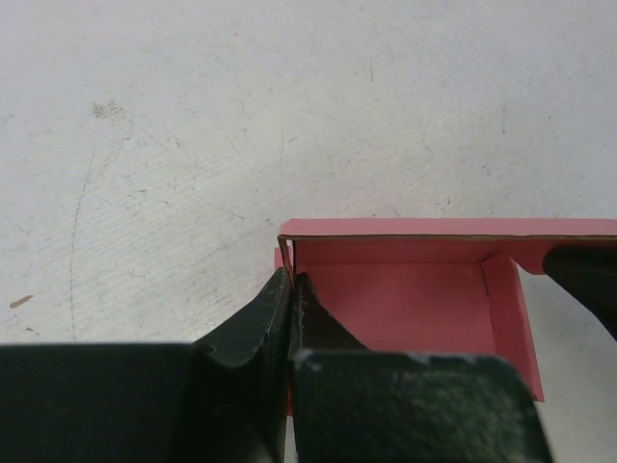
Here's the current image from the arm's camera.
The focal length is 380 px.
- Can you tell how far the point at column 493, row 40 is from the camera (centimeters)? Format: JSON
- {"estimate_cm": 28.9}
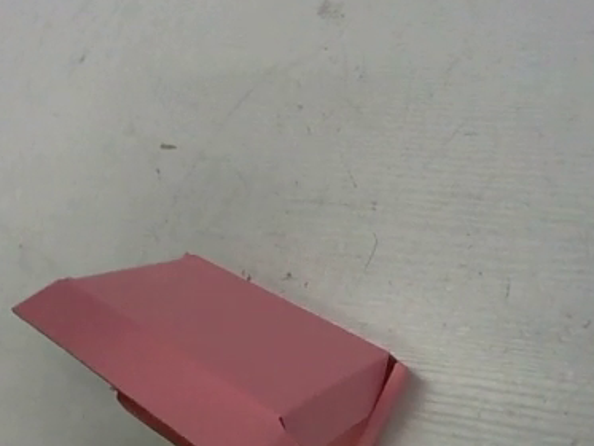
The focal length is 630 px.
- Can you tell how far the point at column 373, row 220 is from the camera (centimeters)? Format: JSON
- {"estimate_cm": 30.9}
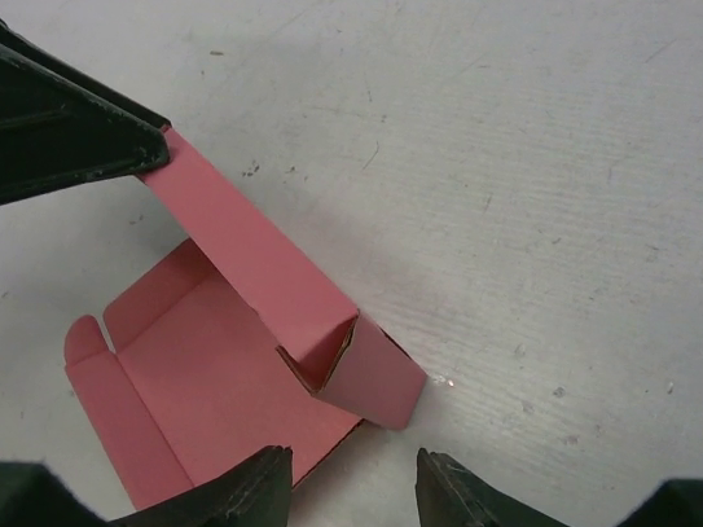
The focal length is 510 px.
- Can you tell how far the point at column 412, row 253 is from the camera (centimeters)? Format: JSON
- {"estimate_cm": 23.4}
